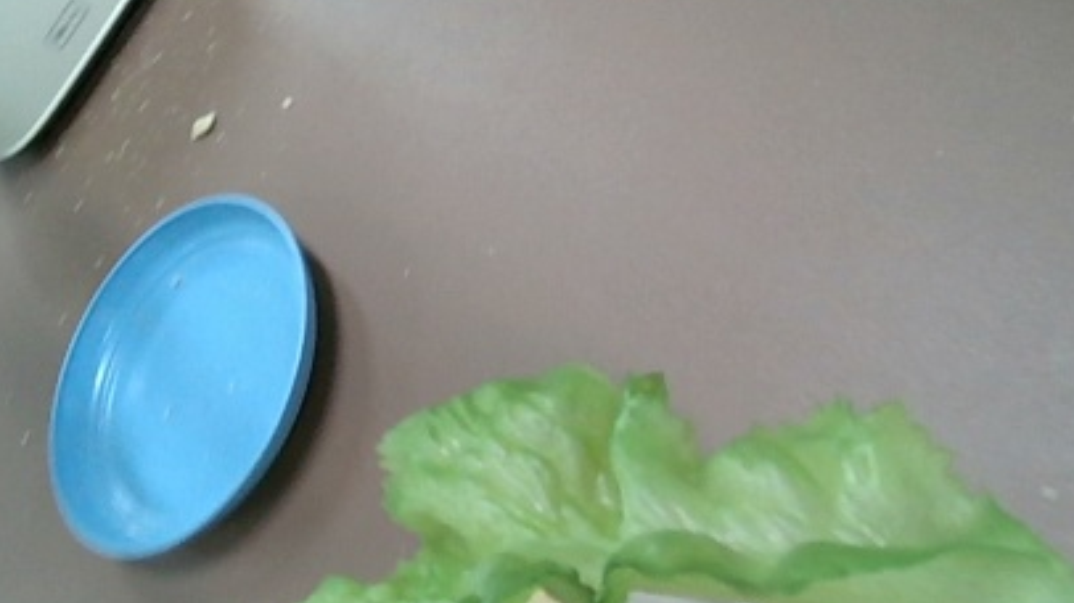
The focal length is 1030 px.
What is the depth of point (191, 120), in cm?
65.4
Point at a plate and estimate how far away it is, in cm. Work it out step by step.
Position in the image: (186, 371)
Edges: (97, 551), (269, 206)
Apparent size = sqrt((269 - 97)**2 + (551 - 206)**2) = 385 px
Physical size ~ 19.7 cm
Distance = focal length * physical size / apparent size = 1030 * 19.7 / 385 = 52.7 cm
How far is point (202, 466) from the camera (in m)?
0.521
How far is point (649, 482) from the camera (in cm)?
19.5
